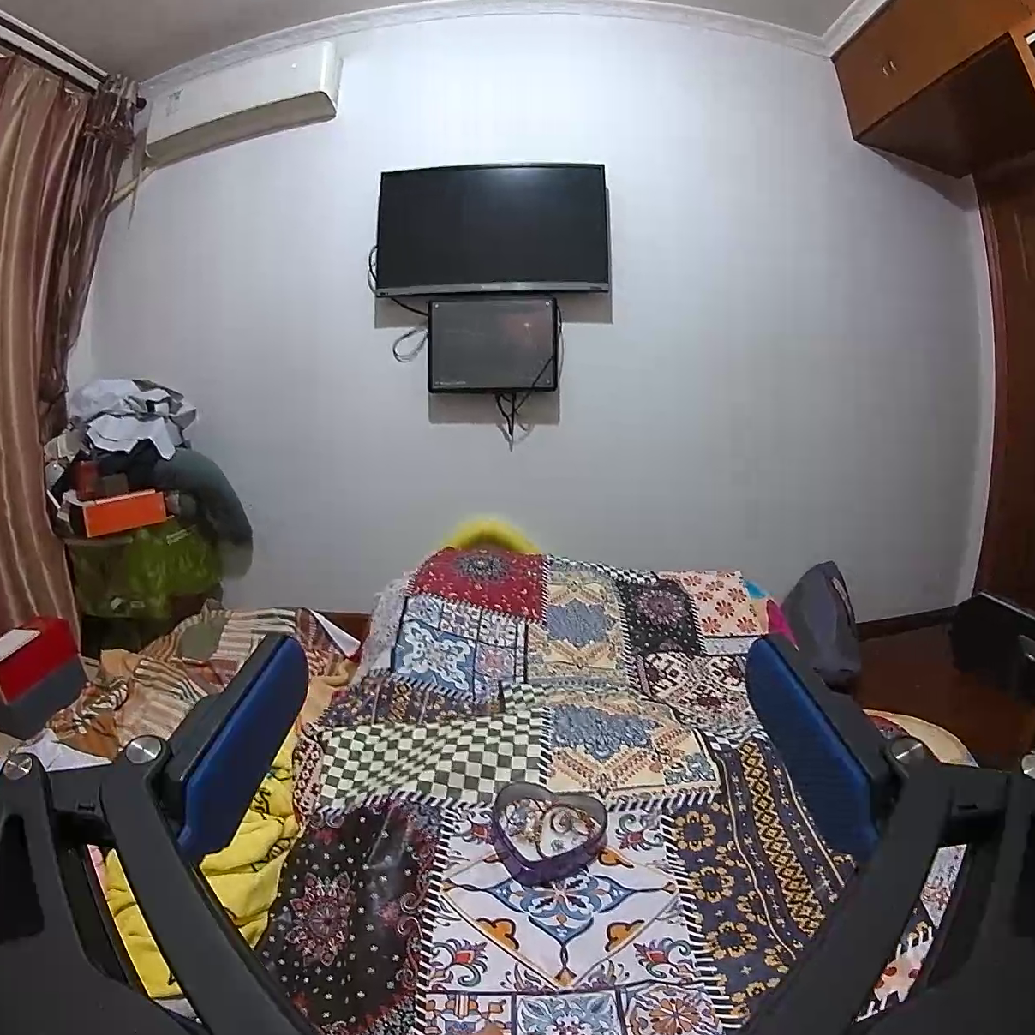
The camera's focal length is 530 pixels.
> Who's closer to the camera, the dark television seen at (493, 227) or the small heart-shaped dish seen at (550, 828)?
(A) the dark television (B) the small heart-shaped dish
B
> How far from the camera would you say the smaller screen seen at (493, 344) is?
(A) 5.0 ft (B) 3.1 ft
A
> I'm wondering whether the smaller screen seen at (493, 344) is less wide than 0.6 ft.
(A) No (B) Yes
A
